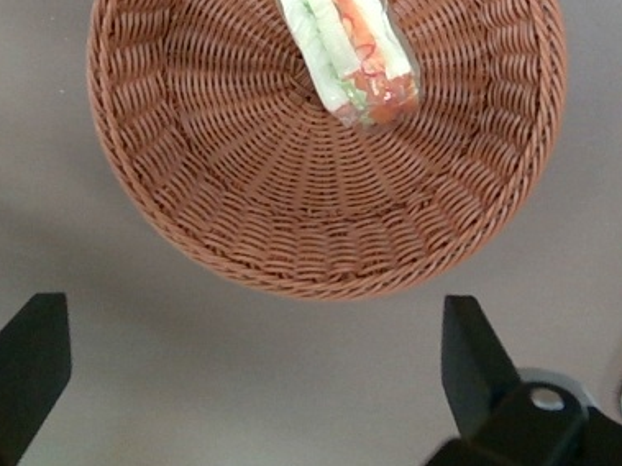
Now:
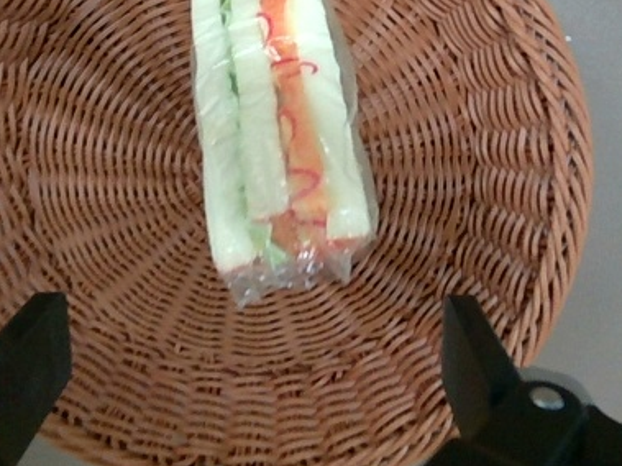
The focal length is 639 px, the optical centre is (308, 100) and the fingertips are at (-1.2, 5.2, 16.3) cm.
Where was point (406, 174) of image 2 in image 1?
[437, 49]
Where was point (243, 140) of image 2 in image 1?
[323, 36]
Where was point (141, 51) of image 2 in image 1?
[237, 10]
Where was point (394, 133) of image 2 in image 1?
[422, 22]
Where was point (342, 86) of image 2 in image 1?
out of view
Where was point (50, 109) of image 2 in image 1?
[184, 66]
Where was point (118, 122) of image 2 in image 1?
[233, 63]
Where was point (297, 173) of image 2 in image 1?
[361, 47]
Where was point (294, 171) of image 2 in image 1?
[358, 47]
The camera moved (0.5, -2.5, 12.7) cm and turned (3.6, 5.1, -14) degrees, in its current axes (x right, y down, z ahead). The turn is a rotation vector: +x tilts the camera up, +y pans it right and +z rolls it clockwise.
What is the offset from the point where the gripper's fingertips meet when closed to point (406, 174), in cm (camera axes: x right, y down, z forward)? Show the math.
Same point in image 1: (437, 49)
Lens distortion: small
Without the rotation = (437, 49) rotated by (-3.6, -5.1, 14) degrees = (383, 115)
Disparity in y = 115 - 174 = -59 px
Pixels from centre = 115 - 100 = 15 px
Depth = (focal length * move down - pixels from centre * move ahead) / disparity = (639 * (-2.5) - 15 * 12.7) / (-59) = (-1597.5 - 190.5) / (-59) = -1788 / (-59) = 30.3 cm
Right of the camera = (x - centre x) * depth / focal length = (406 - 308) * 30.3 / 639 = 4.6 cm
Down from the camera = (y - centre y) * depth / focal length = (174 - 100) * 30.3 / 639 = 3.5 cm
From the fingertips = (right, down, depth) - fingertips = (4.6, 3.5, 30.3) - (-1.2, 5.2, 16.3) = (5.8, -1.7, 14.0) cm
Between the fingers? no
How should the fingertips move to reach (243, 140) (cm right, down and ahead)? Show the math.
Same point in image 1: (323, 36)
Lens distortion: small
Without the rotation = (323, 36) rotated by (-3.6, -5.1, 14) degrees = (277, 75)
Disparity in y = 75 - 140 = -65 px
Pixels from centre = 75 - 100 = -25 px
Depth = (focal length * move down - pixels from centre * move ahead) / disparity = (639 * (-2.5) - (-25) * 12.7) / (-65) = (-1597.5 - (-317.5)) / (-65) = -1280 / (-65) = 19.7 cm
Right of the camera = (x - centre x) * depth / focal length = (243 - 308) * 19.7 / 639 = -2.0 cm
Down from the camera = (y - centre y) * depth / focal length = (140 - 100) * 19.7 / 639 = 1.2 cm
From the fingertips = (right, down, depth) - fingertips = (-2.0, 1.2, 19.7) - (-1.2, 5.2, 16.3) = (-0.8, -4.0, 3.4) cm
Between the fingers? no
